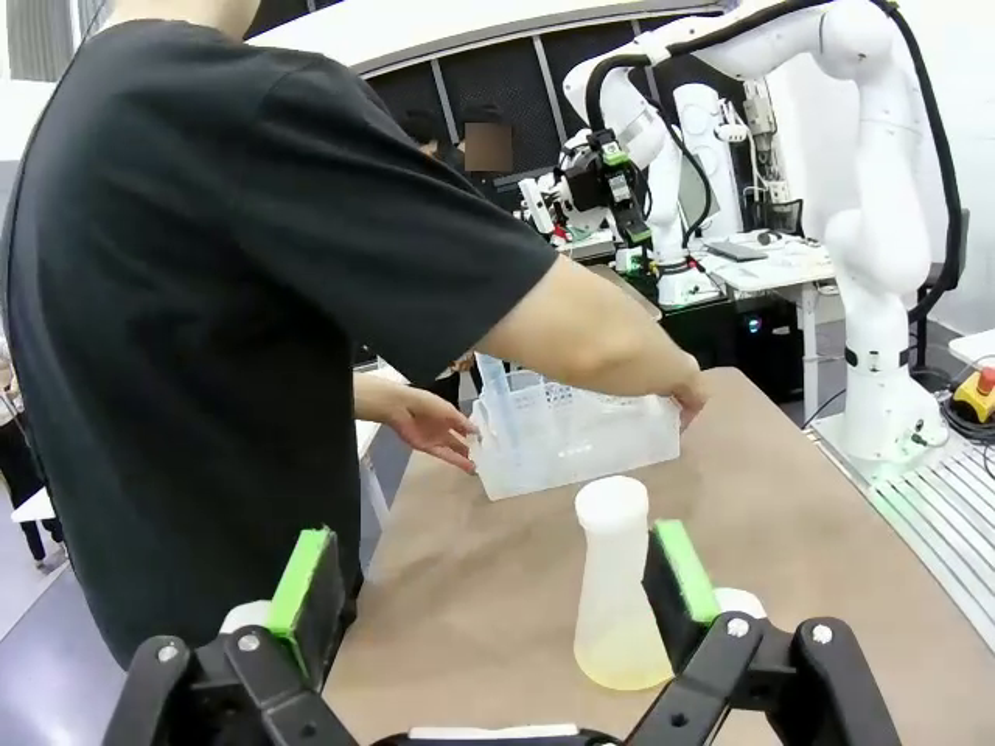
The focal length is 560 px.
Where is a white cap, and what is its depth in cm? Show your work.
Pixel: (610, 504)
Edge pixels: (576, 503), (647, 503)
Size in the image = 647 − 576 = 71 px
Physical size ≈ 5.1 cm
Distance = focal length × physical size ÷ size in the image = 560 × 5.1 ÷ 71 = 40.2 cm
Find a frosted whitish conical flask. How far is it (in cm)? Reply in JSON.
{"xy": [619, 651], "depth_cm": 40.6}
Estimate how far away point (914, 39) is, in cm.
51.9
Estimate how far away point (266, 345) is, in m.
0.427
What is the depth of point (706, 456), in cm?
71.4
